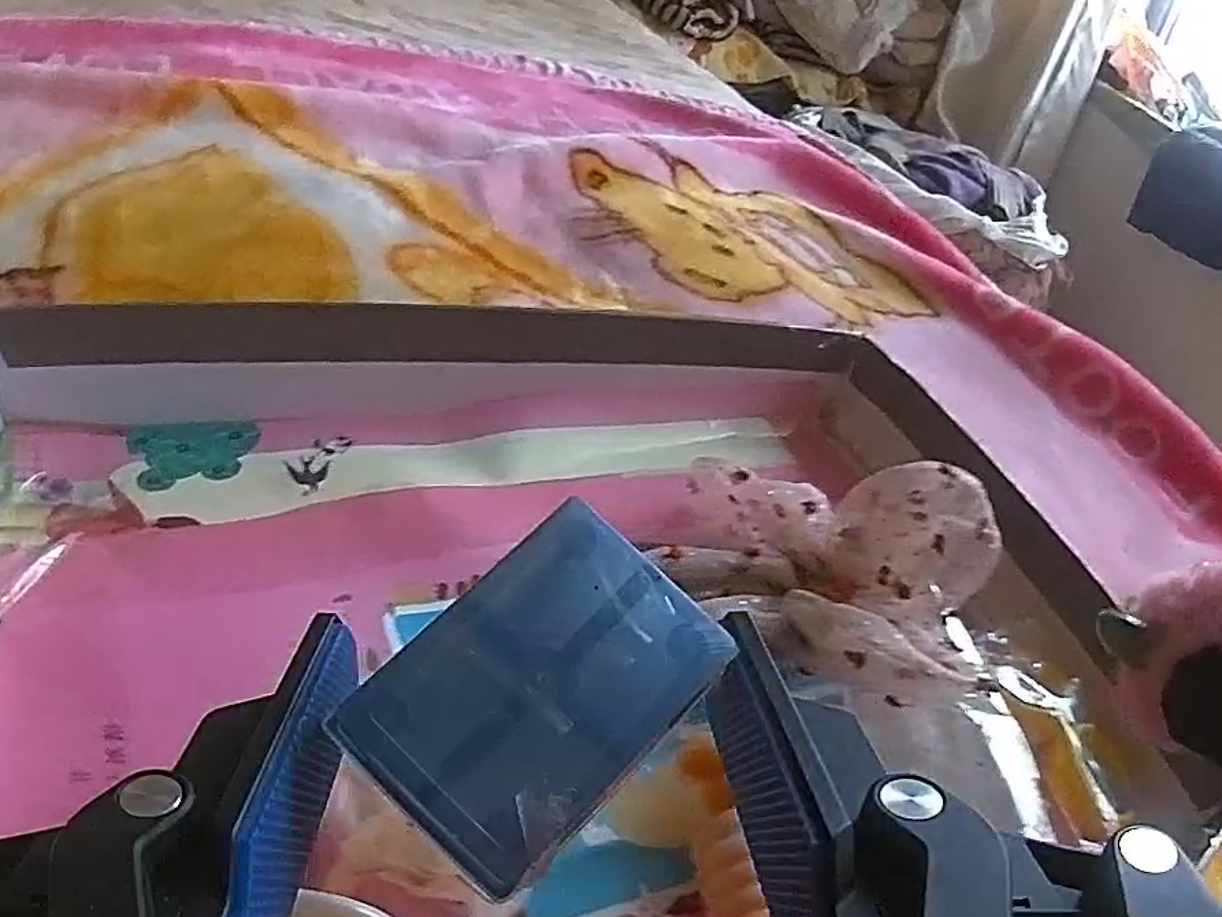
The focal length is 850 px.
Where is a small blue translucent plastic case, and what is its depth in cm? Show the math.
Pixel: (515, 712)
Edge pixels: (449, 608), (620, 779)
Apparent span = √((620 - 449)² + (779 - 608)²) = 242 px
True span ≈ 2.8 cm
Distance from the camera = focal length × true span / apparent span = 850 × 2.8 / 242 = 9.8 cm
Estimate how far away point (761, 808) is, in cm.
8.9
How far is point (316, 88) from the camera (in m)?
0.448
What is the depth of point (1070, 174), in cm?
150.5
